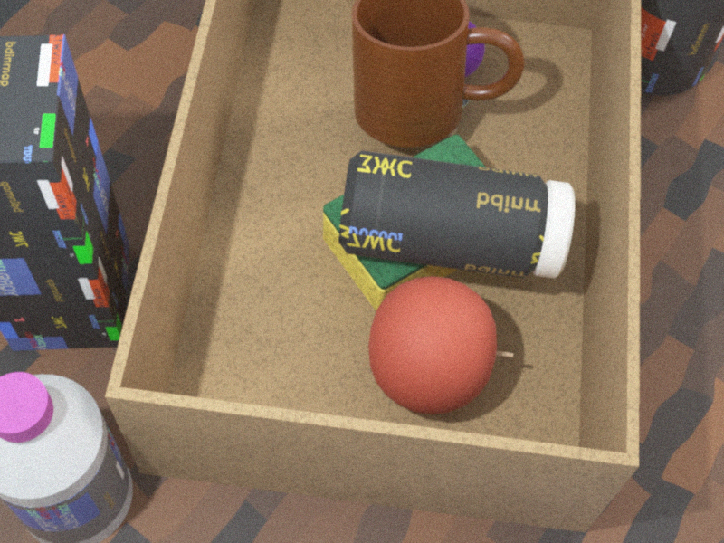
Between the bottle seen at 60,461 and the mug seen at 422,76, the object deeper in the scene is the mug.
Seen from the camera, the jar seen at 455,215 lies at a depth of 613 mm.
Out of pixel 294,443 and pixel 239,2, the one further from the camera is pixel 239,2.
